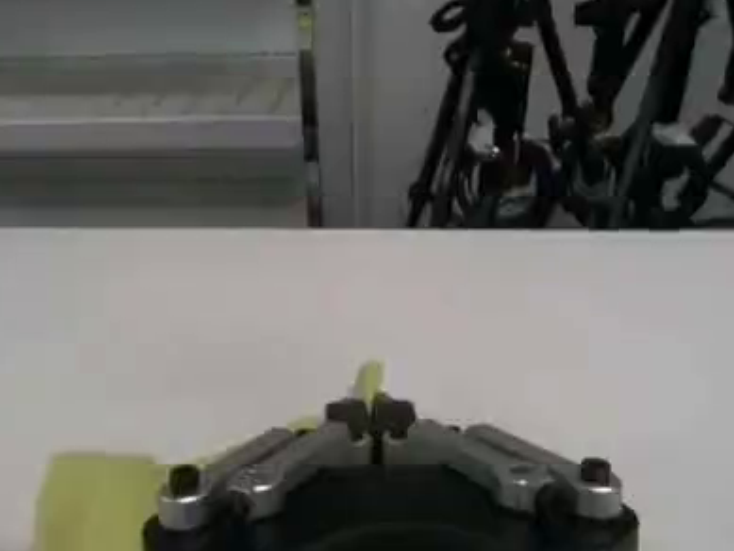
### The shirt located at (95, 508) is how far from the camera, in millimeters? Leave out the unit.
207

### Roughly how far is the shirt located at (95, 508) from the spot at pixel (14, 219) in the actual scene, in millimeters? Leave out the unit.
1266

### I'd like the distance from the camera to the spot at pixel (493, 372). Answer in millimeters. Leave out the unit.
268

